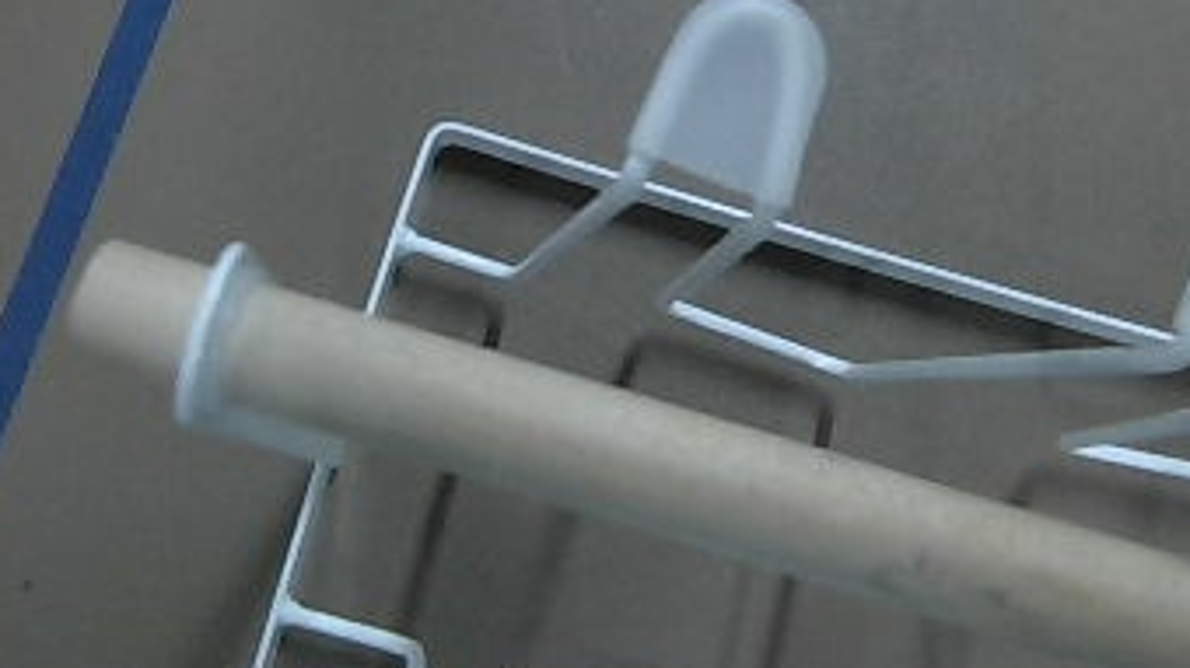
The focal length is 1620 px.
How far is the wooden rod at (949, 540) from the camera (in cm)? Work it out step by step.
Real size ≈ 1.2 cm
Opposite edges: (929, 609), (963, 495)
Size in the image = √((963 − 929)² + (609 − 495)²) = 119 px
Depth = focal length × real size / size in the image = 1620 × 1.2 / 119 = 16.3 cm
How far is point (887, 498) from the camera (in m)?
0.169
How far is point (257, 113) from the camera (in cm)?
35.6
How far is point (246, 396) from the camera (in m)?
0.168
